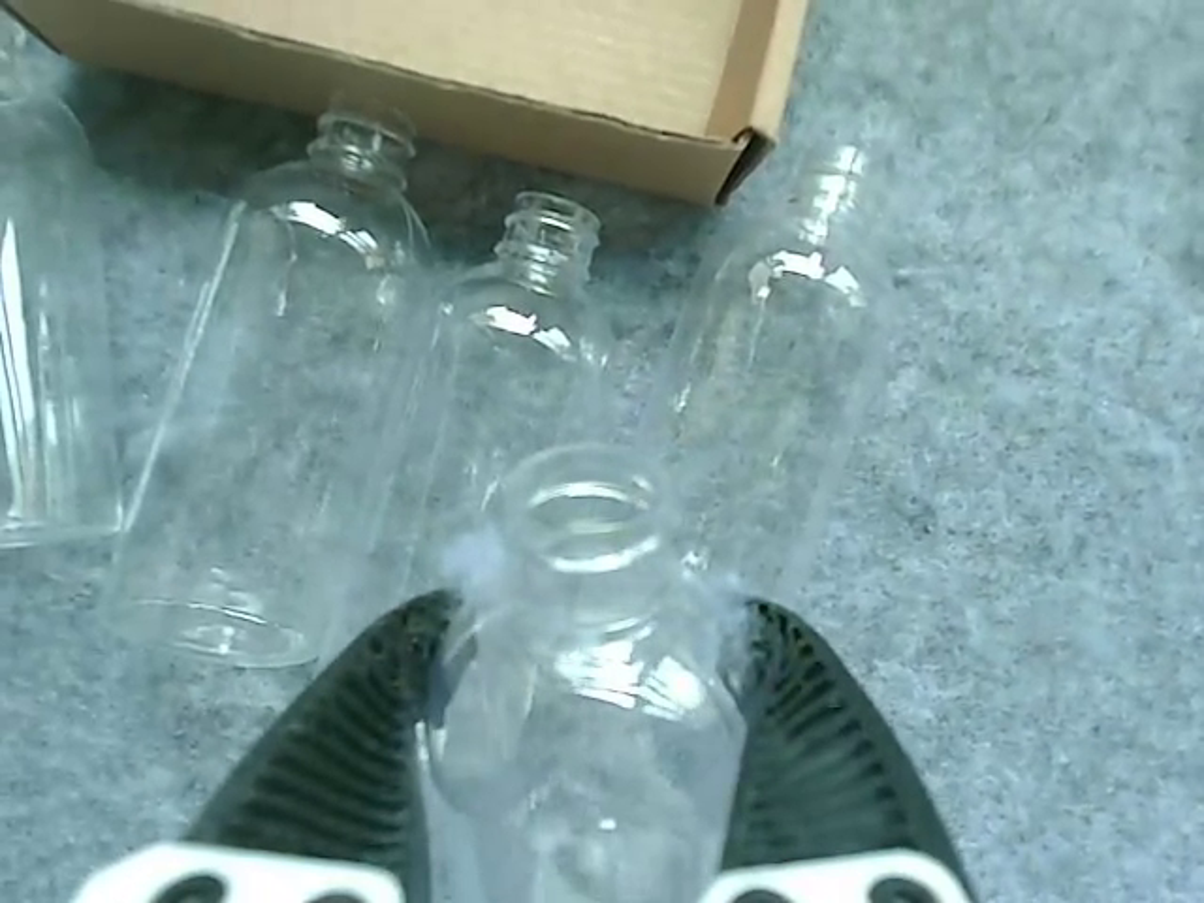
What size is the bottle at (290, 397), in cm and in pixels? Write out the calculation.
True span ≈ 11.9 cm
Edges: (210, 655), (377, 119)
Apparent span = √((377 − 210)² + (655 − 119)²) = 561 px
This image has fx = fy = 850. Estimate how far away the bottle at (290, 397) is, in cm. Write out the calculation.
Depth = focal length × true span ÷ apparent span = 850 × 11.9 ÷ 561 = 18.0 cm
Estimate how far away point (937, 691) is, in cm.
19.5
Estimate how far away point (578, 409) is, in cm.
19.1
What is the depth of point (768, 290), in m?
0.195
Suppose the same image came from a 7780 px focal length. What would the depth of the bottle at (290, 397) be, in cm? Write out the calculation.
Depth = focal length × true span ÷ apparent span = 7780 × 11.9 ÷ 561 = 165.0 cm
